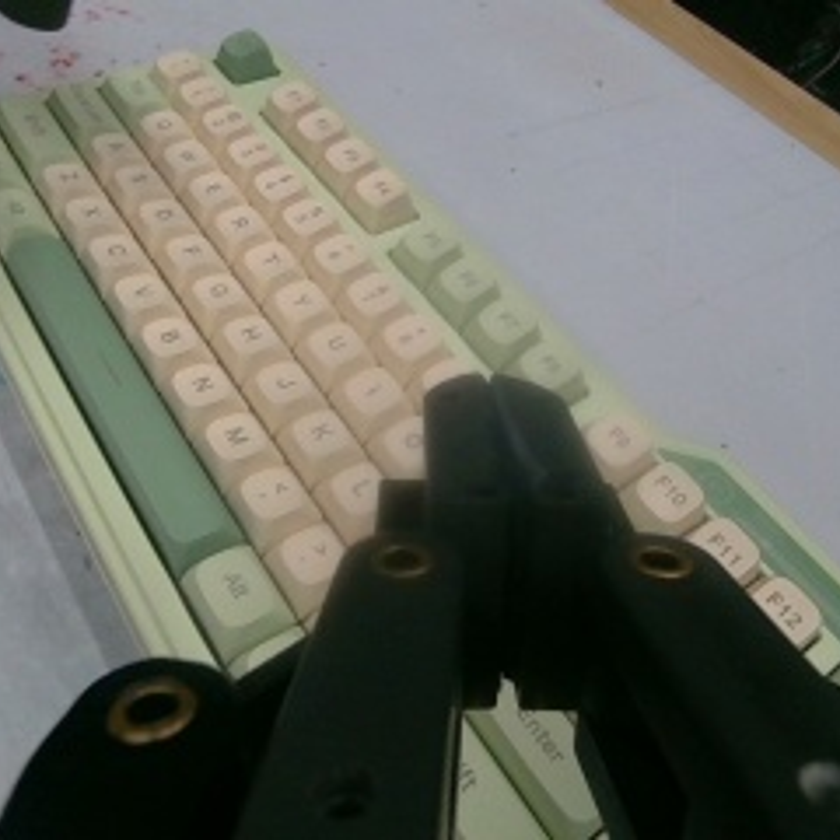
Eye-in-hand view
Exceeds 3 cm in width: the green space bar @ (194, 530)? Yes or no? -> No.
